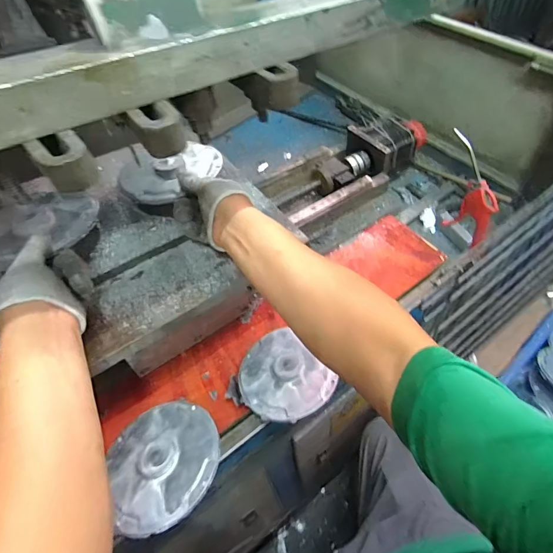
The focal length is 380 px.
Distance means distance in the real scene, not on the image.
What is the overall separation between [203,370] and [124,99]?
43.3 centimetres

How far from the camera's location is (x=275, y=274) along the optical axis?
15.90 inches

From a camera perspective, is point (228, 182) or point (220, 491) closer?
point (228, 182)

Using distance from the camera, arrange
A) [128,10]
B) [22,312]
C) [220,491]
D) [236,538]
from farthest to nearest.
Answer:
[236,538] > [220,491] > [22,312] > [128,10]

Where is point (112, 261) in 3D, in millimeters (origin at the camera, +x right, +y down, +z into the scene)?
(-201, -24, 510)

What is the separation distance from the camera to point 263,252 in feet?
1.347

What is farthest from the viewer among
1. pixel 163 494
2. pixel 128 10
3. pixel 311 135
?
pixel 311 135

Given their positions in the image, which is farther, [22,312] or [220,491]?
[220,491]

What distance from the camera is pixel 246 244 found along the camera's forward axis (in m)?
0.427

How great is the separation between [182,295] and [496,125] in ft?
2.393

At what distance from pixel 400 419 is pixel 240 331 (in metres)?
0.359

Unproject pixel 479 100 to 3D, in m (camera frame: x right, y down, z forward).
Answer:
(0.453, -0.393, 0.750)

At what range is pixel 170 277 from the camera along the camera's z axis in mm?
511

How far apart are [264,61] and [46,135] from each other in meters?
0.163

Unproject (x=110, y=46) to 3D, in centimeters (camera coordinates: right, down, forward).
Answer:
(-10.7, -15.1, 24.4)

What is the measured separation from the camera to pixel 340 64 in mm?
1046

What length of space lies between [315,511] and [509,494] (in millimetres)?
1109

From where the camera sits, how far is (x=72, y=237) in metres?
0.470

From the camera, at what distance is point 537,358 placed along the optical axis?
0.746m

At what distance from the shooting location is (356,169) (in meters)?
0.776

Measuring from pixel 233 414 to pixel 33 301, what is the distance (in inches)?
11.32

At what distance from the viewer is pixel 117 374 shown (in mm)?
630

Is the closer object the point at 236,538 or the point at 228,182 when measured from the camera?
the point at 228,182
